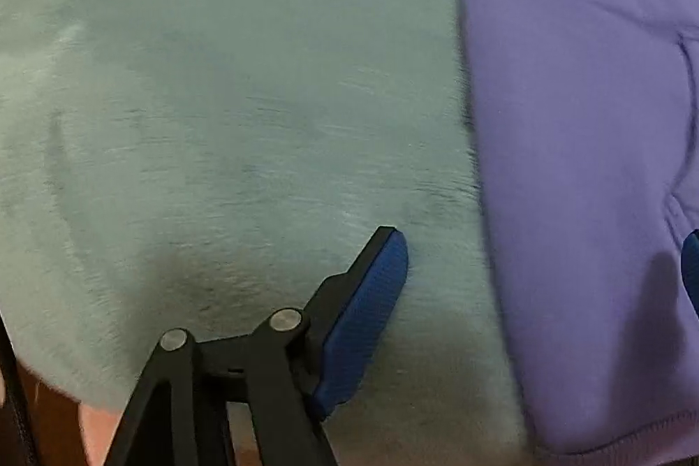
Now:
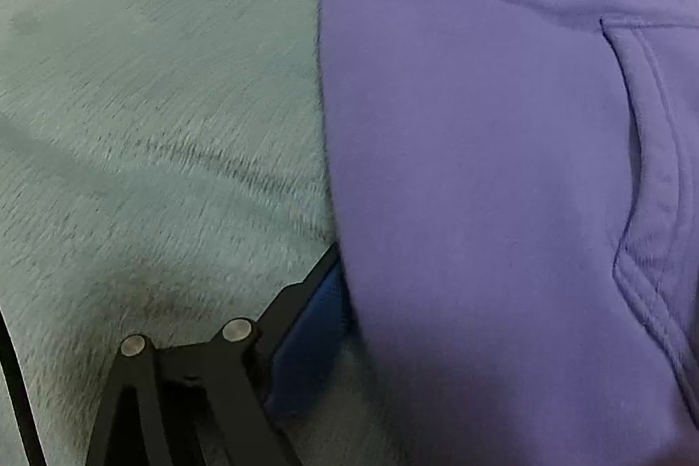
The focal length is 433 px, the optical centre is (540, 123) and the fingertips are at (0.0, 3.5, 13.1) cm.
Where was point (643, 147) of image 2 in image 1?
[694, 148]
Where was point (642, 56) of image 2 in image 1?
out of view
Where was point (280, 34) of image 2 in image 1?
[421, 18]
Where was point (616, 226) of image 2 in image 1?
[662, 211]
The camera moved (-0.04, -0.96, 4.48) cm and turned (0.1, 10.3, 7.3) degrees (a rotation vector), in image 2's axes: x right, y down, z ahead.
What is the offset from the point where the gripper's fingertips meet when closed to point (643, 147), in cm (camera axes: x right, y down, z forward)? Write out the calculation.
Same point in image 1: (694, 148)
Lens distortion: too large to triangulate
Estimated depth ≈ 14.7 cm
Right of the camera = (x - centre x) × depth / focal length = (643 - 540) × 14.7 / 433 = 3.5 cm
Down from the camera = (y - centre y) × depth / focal length = (147 - 123) × 14.7 / 433 = 0.8 cm
From the fingertips = (right, down, depth) - fingertips = (3.5, 0.8, 14.7) - (0.0, 3.5, 13.1) = (3.5, -2.7, 1.6) cm
Between the fingers? no
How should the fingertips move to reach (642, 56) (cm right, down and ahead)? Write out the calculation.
Same point in image 1: out of view, so can't triangulate
Estimated depth ≈ 18.3 cm
Right of the camera = (x - centre x) × depth / focal length = (642 - 540) × 18.3 / 433 = 4.3 cm
Down from the camera = (y - centre y) × depth / focal length = (56 - 123) × 18.3 / 433 = -2.8 cm
From the fingertips = (right, down, depth) - fingertips = (4.3, -2.8, 18.3) - (0.0, 3.5, 13.1) = (4.3, -6.3, 5.2) cm
Between the fingers? no
